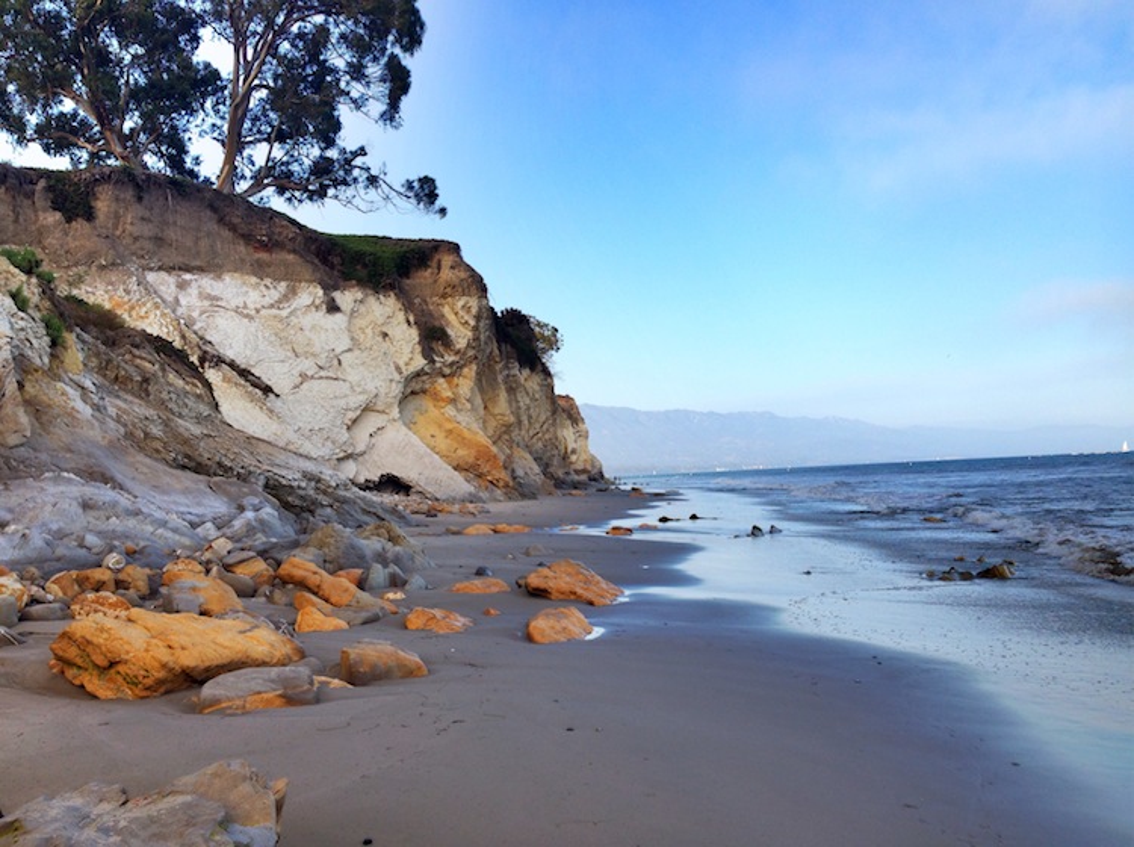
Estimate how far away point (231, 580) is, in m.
5.87
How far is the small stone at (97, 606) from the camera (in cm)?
440.2
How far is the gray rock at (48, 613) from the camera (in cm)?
436.3
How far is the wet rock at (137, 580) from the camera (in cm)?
525.0
